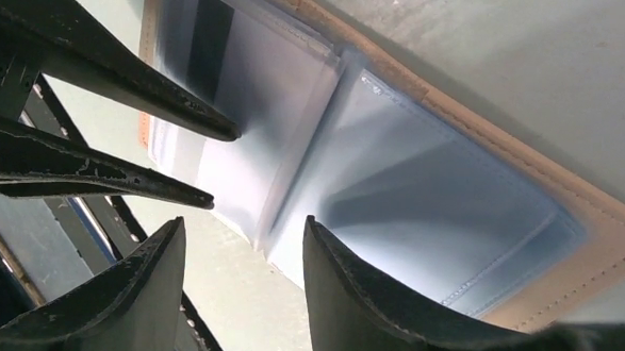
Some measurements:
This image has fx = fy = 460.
The separation between the fingertips and the tan card holder at pixel 624,246 measures 0.098 m.
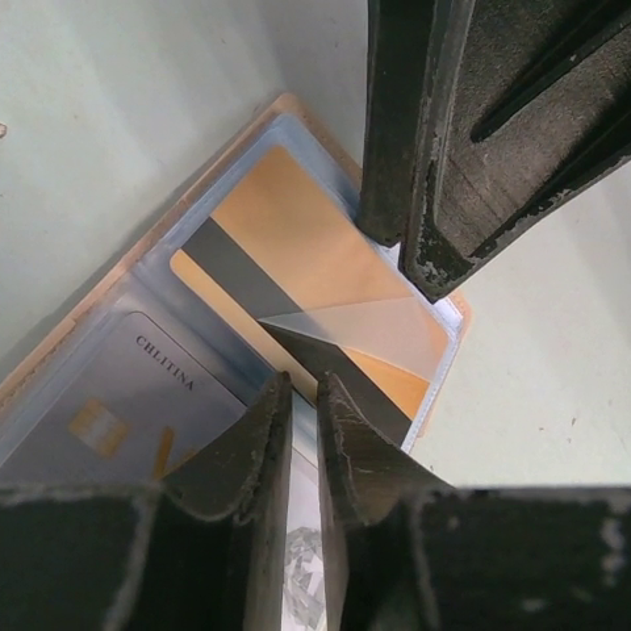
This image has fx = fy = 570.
The separation between the fingertips and the card holder at pixel 254,289 measures 0.029 m.
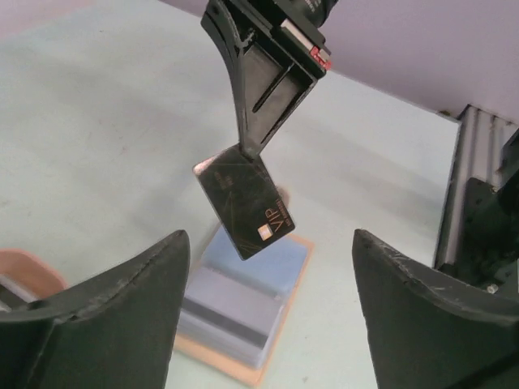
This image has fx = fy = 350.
The separation between the fingertips and the black VIP card at pixel 235,180 measures 0.130 m.
